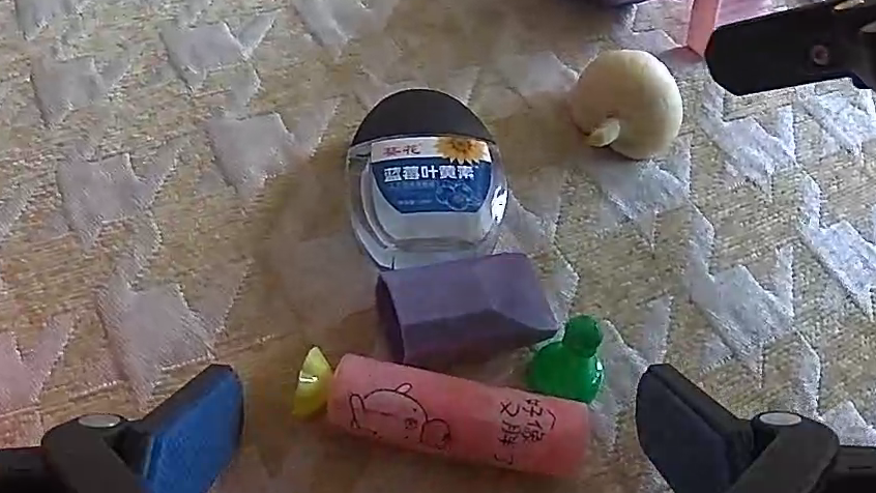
<question>Starting at the pink tube in the picture, would you move down or up to reach the cream knob?
[A] up [B] down</question>
<answer>A</answer>
<question>Does the cream knob come in narrower than 2 centimeters?
[A] No [B] Yes</question>
<answer>A</answer>
<question>Without touching the camera, which way should the cream knob be moved sideways so that it's centred horizontally in the frame?
[A] right [B] left</question>
<answer>B</answer>
<question>Given the location of the purple block at (465, 305), what camera-frame translation (left/right, up/down, forward/back) would bring the cream knob at (625, 102) to it?
[A] 4.4 centimeters to the right, then 4.8 centimeters down, then 3.9 centimeters back [B] 4.4 centimeters to the left, then 4.8 centimeters up, then 3.9 centimeters back [C] 4.4 centimeters to the right, then 4.8 centimeters up, then 3.9 centimeters back [D] 4.4 centimeters to the left, then 4.8 centimeters down, then 3.9 centimeters back</question>
<answer>D</answer>
<question>Which way, left or right, should the cream knob be dragged across the image to reach the pink tube?
[A] right [B] left</question>
<answer>B</answer>
